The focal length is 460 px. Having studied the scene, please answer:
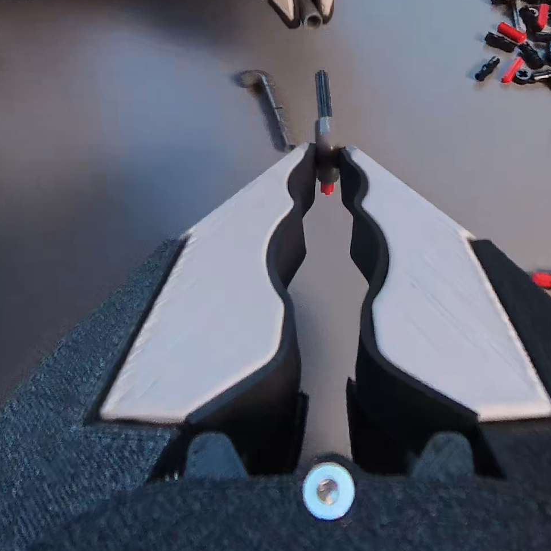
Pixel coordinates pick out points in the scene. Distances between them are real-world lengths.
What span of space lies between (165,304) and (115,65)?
22.9 centimetres

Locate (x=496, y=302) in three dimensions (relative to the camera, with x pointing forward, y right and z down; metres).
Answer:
(0.078, 0.039, 0.004)

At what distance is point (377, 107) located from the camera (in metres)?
0.21

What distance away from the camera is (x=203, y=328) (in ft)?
0.26

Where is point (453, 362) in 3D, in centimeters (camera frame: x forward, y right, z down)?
(7.1, 2.8, 1.3)

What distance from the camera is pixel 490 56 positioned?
0.681ft

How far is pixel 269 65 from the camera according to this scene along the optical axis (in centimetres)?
23.8

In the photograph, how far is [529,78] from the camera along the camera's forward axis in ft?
0.64

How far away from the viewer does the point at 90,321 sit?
84 millimetres

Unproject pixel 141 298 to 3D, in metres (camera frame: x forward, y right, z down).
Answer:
(0.087, -0.023, 0.003)

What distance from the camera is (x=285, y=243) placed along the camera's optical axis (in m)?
0.10

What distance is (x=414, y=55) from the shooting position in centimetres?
21.9

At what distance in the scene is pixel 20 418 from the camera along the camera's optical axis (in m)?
0.07

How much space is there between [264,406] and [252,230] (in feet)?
0.12
